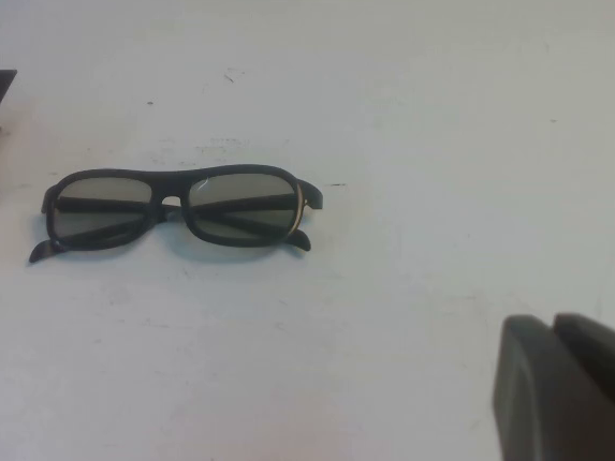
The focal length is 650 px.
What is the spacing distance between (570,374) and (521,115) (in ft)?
1.260

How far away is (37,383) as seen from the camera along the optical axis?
294 millimetres

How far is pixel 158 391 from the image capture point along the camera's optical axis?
0.287 metres

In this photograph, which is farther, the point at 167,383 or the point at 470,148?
the point at 470,148

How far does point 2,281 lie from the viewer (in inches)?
13.74

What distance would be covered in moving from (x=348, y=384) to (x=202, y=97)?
278 millimetres

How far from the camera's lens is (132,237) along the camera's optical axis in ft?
1.183

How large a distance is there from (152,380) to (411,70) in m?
0.321

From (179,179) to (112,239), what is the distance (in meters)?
0.050

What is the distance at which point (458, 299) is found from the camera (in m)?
0.324

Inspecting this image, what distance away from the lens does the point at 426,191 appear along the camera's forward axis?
15.36 inches

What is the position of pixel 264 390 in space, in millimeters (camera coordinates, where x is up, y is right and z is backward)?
(-72, -19, -288)

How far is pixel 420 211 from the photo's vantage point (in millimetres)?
376

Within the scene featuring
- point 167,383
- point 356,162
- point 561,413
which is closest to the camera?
point 561,413

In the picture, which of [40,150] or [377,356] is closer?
[377,356]

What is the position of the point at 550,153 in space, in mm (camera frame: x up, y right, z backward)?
(48, 151, -411)

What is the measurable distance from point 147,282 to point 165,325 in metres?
0.035

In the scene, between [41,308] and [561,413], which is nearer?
[561,413]

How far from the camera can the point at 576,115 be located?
0.442 metres

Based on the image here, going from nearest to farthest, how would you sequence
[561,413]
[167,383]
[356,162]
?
[561,413]
[167,383]
[356,162]

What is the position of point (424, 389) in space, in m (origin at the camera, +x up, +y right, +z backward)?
(-0.070, 0.052, -0.286)

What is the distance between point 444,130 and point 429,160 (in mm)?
37

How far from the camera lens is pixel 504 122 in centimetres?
44.1
